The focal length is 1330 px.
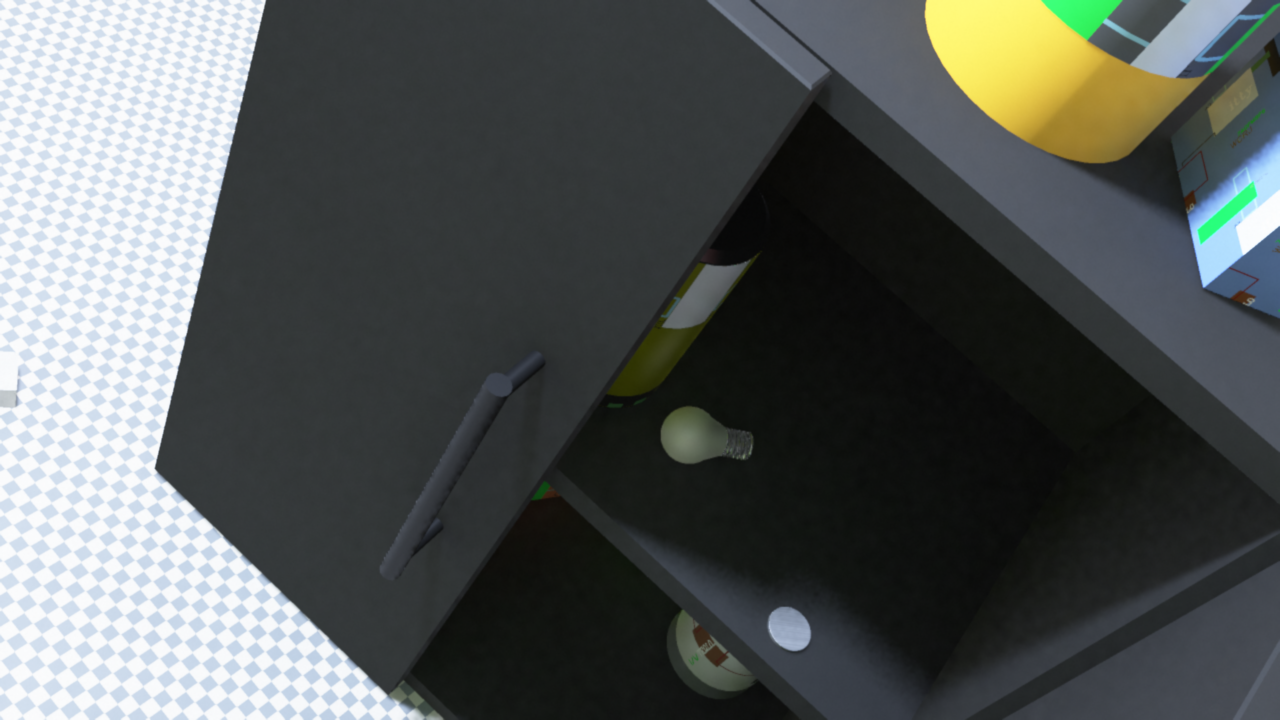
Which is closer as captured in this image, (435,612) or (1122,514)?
(1122,514)

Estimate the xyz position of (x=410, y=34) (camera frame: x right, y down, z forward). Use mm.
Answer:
(-83, -118, 485)

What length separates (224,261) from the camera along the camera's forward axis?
0.64m

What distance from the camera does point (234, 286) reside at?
2.117 feet

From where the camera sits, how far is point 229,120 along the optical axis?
0.98m

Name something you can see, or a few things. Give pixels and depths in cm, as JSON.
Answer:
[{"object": "coin", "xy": [789, 629], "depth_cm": 59.8}]

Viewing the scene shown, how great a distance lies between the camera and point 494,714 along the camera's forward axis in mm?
795

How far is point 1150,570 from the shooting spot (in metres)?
0.48

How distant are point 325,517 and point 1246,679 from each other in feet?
1.62

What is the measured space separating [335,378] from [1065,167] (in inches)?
14.07

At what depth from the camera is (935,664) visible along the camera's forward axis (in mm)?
622

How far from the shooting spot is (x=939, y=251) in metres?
0.72

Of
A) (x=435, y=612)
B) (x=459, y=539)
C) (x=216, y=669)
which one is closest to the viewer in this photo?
(x=459, y=539)

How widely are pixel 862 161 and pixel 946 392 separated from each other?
5.26 inches

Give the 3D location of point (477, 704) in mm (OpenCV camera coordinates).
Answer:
(-97, 205, 795)

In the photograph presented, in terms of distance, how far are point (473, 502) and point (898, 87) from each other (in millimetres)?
302

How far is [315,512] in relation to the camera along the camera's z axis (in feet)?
2.36
